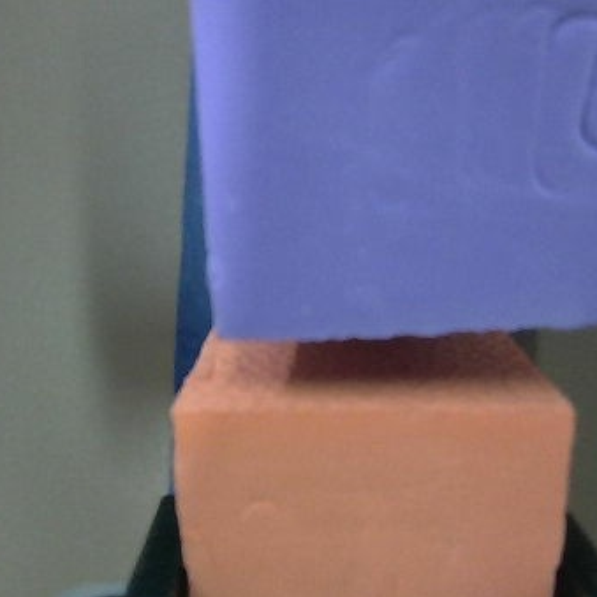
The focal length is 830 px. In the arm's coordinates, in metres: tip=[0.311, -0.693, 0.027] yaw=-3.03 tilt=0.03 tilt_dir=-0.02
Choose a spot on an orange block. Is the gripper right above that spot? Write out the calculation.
Orange block: at (367, 550)
Spot straight below the gripper: (360, 533)
Gap right in the picture ≈ 0.000 m
Gap up in the picture ≈ 0.013 m, after correcting for the viewing angle (in raw pixels, the point is below the landing spot)
Picture right, in the arm's axes = (cos(yaw), sin(yaw)) = (cos(-3.03), sin(-3.03)) = (-0.994, -0.111)
Picture up, in the arm's axes = (-sin(yaw), cos(yaw)) = (0.111, -0.994)
Move = gap right × picture right + gap up × picture up = 0.000 × (-0.994, -0.111) + 0.013 × (0.111, -0.994) = (0.001, -0.013) m
New position = tip + move = (0.311, -0.693) + (0.001, -0.013) = (0.312, -0.706) m
Length of the move = √(0.001² + (-0.013)²) = 0.013 m
Lined up (within 0.02 m)? 0.013 < 0.02, so yes
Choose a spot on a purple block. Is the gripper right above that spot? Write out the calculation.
Purple block: at (420, 125)
Spot straight below the gripper: (360, 533)
Gap right in the picture ≈ 0.007 m
Gap up in the picture ≈ 0.075 m
Picture right, in the arm's axes = (cos(yaw), sin(yaw)) = (cos(-3.03), sin(-3.03)) = (-0.994, -0.111)
Picture up, in the arm's axes = (-sin(yaw), cos(yaw)) = (0.111, -0.994)
Move = gap right × picture right + gap up × picture up = 0.007 × (-0.994, -0.111) + 0.075 × (0.111, -0.994) = (0.001, -0.075) m
New position = tip + move = (0.311, -0.693) + (0.001, -0.075) = (0.312, -0.768) m
Length of the move = √(0.001² + (-0.075)²) = 0.075 m
Lined up (within 0.02 m)? 0.075 ≥ 0.02, so no
